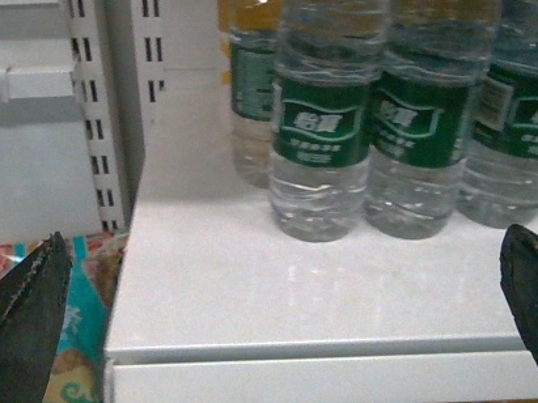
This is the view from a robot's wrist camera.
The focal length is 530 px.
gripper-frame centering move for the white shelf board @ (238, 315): 6 millimeters to the left, 172 millimeters down.
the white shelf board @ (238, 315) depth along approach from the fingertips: 138 millimeters.
